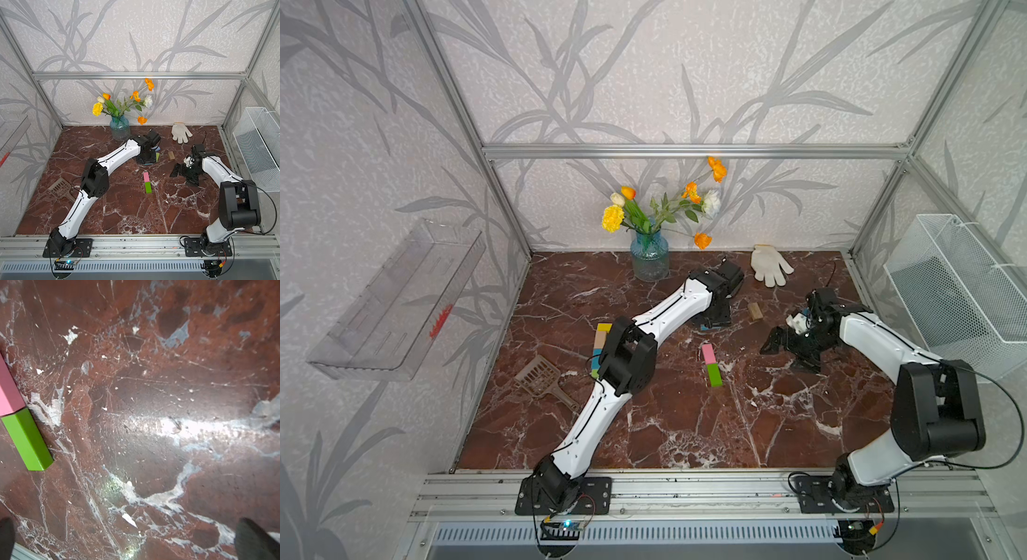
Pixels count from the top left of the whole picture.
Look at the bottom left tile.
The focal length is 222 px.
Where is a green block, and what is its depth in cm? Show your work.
Location: (27, 439)
Opposite edges: (14, 413), (43, 470)
Apparent size = √((43 - 14)² + (470 - 413)²) = 64 px
True size ≈ 6.0 cm
Depth = focal length × true size / apparent size = 222 × 6.0 / 64 = 20.8 cm
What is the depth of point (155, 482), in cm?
17.4
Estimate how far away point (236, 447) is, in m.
0.13
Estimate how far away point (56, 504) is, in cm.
27.0
